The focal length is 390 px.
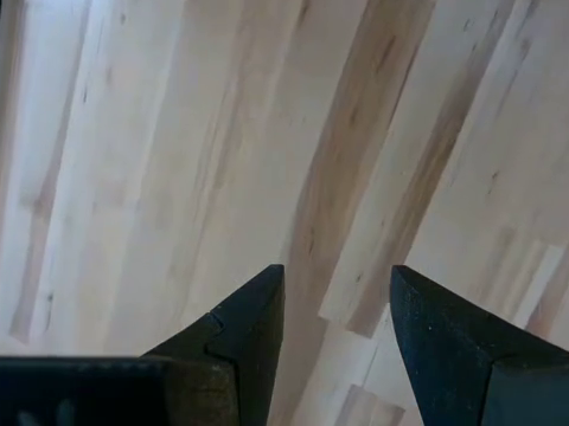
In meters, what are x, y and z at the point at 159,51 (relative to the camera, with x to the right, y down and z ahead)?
(-0.099, -0.129, 0.312)

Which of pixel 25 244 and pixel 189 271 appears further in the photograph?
pixel 25 244

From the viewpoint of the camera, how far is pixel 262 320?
74mm

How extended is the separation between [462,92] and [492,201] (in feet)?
0.240

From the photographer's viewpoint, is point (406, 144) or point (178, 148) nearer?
point (406, 144)

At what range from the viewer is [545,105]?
0.739 feet

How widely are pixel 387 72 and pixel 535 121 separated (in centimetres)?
9.8

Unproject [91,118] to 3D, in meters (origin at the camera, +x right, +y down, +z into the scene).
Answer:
(-0.167, -0.082, 0.343)

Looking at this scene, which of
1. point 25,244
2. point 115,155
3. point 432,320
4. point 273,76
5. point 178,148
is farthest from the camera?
point 25,244

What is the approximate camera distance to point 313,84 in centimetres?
27.3

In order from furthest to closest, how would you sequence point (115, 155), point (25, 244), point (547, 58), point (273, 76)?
point (25, 244), point (115, 155), point (273, 76), point (547, 58)

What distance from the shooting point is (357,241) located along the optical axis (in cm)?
27.6

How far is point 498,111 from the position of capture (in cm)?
23.5

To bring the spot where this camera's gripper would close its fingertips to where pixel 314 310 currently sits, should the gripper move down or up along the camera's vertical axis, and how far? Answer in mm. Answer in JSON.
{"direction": "down", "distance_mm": 55}

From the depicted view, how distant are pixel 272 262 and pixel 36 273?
252 millimetres

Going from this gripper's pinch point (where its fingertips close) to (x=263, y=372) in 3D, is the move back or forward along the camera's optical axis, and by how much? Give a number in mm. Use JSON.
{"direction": "back", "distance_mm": 31}

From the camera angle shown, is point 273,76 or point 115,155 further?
point 115,155

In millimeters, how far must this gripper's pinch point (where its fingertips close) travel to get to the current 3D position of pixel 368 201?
170

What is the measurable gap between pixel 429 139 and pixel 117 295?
29.8cm

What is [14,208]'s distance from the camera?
38.8cm

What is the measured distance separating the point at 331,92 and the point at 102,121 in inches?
7.94

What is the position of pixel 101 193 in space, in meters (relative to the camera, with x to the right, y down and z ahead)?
(-0.162, -0.017, 0.350)

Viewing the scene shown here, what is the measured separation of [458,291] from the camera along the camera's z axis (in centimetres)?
25.6

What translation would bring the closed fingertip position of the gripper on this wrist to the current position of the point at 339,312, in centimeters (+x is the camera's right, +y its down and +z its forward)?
(2.5, 5.6, 17.9)

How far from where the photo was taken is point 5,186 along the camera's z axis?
15.27 inches

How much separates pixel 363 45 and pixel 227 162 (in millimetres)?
132

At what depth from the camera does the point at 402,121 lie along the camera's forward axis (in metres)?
0.256
